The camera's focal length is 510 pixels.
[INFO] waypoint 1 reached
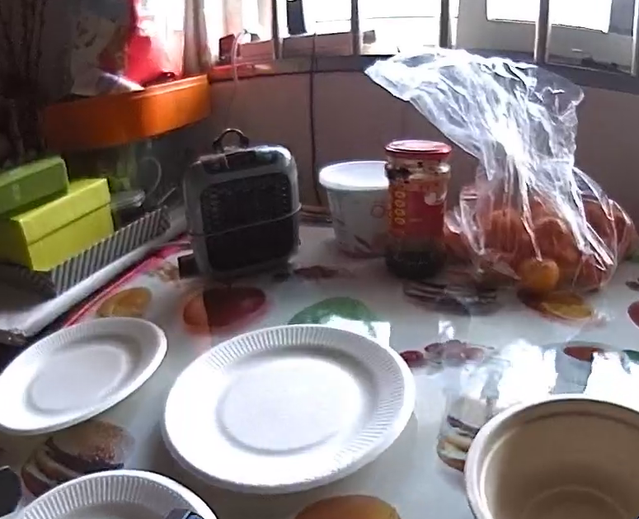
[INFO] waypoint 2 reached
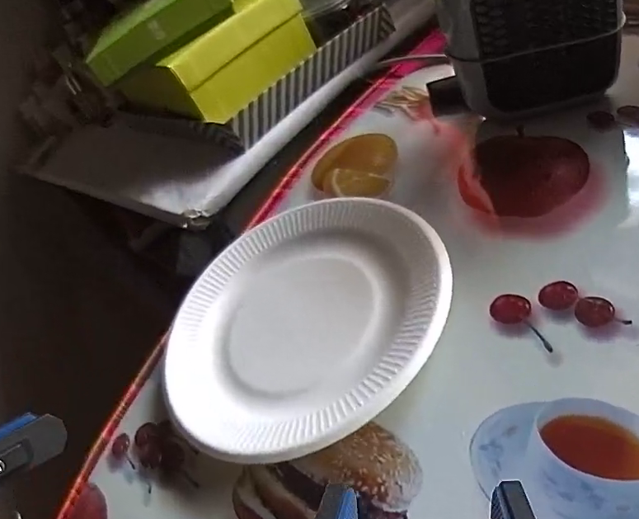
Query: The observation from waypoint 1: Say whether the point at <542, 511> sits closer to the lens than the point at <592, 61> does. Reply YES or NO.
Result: YES.
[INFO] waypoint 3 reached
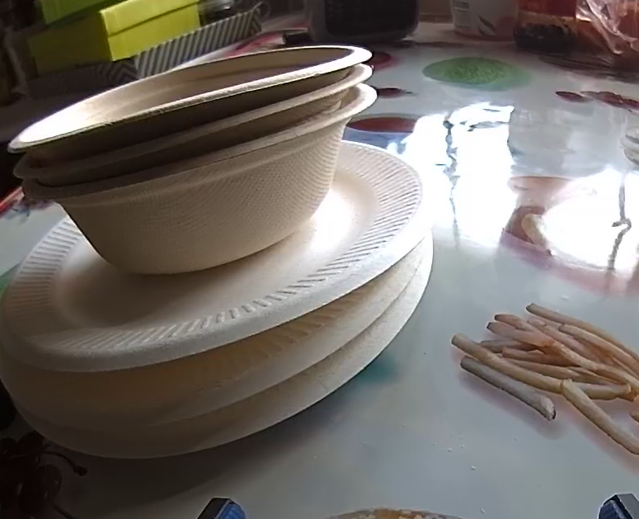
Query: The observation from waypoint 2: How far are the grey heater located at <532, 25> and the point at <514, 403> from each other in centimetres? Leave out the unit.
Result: 22
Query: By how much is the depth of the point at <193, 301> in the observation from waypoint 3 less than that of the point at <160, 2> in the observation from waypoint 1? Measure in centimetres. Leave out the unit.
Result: 58
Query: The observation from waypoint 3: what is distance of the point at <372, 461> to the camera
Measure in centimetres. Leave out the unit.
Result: 12
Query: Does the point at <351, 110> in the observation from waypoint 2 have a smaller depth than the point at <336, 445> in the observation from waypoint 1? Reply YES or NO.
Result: NO.
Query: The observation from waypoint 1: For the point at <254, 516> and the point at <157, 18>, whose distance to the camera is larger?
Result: point at <157, 18>
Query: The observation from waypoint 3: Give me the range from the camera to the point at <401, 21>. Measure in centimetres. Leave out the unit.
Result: 47
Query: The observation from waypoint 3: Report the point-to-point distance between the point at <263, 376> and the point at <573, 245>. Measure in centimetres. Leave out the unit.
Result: 13
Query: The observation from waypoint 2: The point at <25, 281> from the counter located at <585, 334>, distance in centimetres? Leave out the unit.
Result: 105
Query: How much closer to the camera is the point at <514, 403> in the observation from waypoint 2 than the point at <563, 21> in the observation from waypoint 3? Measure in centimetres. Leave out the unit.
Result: 21
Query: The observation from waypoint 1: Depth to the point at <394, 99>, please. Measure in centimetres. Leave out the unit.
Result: 74
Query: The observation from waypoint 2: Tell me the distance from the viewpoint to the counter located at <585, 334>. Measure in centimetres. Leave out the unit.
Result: 21
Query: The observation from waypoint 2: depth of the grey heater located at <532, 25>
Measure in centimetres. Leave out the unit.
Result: 26
